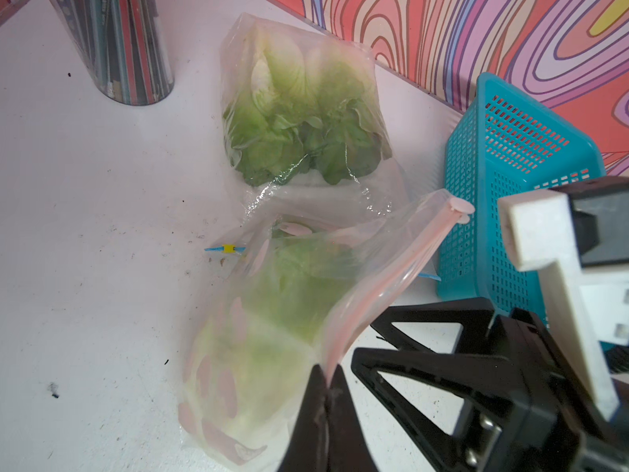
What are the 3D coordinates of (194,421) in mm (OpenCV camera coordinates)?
(-106, 153, 240)

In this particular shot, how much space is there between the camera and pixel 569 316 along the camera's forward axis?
4.48 inches

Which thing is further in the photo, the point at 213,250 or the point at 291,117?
the point at 213,250

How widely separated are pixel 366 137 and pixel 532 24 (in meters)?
0.369

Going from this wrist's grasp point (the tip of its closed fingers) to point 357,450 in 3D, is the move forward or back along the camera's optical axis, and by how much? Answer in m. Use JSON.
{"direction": "back", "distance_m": 0.035}

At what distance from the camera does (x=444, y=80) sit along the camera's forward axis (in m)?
0.507

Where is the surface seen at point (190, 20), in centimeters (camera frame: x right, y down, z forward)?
(-17.4, -28.6, 37.5)

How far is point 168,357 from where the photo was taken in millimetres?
254

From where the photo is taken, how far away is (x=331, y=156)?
1.007ft

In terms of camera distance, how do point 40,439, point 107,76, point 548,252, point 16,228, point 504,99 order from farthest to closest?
1. point 504,99
2. point 107,76
3. point 16,228
4. point 40,439
5. point 548,252

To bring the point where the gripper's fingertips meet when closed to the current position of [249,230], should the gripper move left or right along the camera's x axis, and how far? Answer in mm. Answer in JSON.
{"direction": "left", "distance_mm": 78}

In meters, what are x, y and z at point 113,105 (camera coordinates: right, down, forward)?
(-0.229, -0.139, 0.307)

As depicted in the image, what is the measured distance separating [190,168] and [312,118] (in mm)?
155

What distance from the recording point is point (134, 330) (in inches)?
9.94

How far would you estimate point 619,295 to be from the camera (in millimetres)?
106

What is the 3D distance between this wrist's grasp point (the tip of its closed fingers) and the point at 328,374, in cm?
1.1

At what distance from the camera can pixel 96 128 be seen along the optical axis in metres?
0.294

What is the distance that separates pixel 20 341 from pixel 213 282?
5.99 inches

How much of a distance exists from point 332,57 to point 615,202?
0.310 metres

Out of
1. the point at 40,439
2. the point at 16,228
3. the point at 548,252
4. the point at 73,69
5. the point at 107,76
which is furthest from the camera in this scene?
the point at 73,69

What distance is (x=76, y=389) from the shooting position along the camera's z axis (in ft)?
0.751

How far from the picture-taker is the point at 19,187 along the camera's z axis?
0.846 ft

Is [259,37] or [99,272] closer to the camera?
[99,272]

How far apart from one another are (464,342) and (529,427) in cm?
7.0

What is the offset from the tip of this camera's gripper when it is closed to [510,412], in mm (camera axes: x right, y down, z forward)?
(80, 21, 15)

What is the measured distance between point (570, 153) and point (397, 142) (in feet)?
1.005

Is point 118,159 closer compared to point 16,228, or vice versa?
point 16,228
